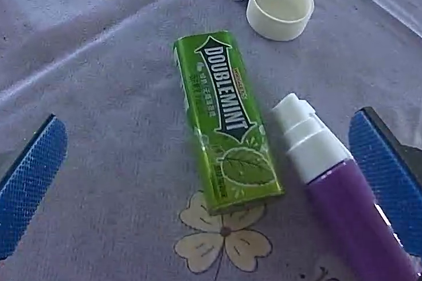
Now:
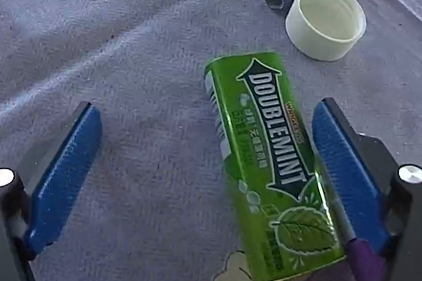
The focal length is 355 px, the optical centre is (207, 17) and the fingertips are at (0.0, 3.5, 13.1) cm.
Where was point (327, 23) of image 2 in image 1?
[278, 9]
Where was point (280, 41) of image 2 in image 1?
[241, 26]
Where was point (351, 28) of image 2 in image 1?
[301, 12]
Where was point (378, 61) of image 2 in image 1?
[332, 39]
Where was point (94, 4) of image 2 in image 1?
[90, 4]
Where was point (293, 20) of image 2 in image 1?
[250, 8]
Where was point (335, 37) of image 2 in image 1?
[284, 19]
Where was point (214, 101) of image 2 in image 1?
[178, 70]
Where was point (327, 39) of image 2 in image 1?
[277, 21]
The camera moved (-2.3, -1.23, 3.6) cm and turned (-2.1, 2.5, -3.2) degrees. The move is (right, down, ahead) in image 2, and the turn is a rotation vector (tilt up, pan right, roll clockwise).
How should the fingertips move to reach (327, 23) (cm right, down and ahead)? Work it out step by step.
In image 1: (278, 9)
Lens distortion: small
With the camera's turn undone = (278, 9) rotated by (2.1, -2.5, 3.2) degrees = (263, 0)
Shift in x = 263 - 327 = -64 px
Pixels from centre = 263 - 207 = 56 px
Depth = (focal length * move right - pixels from centre * move ahead) / shift = (355 * (-2.3) - 56 * 3.6) / (-64) = (-816.5 - 201.6) / (-64) = -1018.1 / (-64) = 15.9 cm
Right of the camera ≈ 5.6 cm
Down from the camera ≈ 0.3 cm
From the fingertips = (right, down, depth) - fingertips = (5.6, 0.3, 15.9) - (0.0, 3.5, 13.1) = (5.6, -3.2, 2.8) cm
Between the fingers? no
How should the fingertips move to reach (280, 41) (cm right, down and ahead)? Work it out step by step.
In image 1: (241, 26)
Lens distortion: small
With the camera's turn undone = (241, 26) rotated by (2.1, -2.5, 3.2) degrees = (225, 14)
Shift in x = 225 - 280 = -55 px
Pixels from centre = 225 - 207 = 18 px
Depth = (focal length * move right - pixels from centre * move ahead) / shift = (355 * (-2.3) - 18 * 3.6) / (-55) = (-816.5 - 64.8) / (-55) = -881.3 / (-55) = 16.0 cm
Right of the camera = (x - centre x) * depth / focal length = (280 - 207) * 16.0 / 355 = 3.3 cm
Down from the camera = (y - centre y) * depth / focal length = (41 - 17) * 16.0 / 355 = 1.1 cm
From the fingertips = (right, down, depth) - fingertips = (3.3, 1.1, 16.0) - (0.0, 3.5, 13.1) = (3.3, -2.4, 2.9) cm
Between the fingers? no
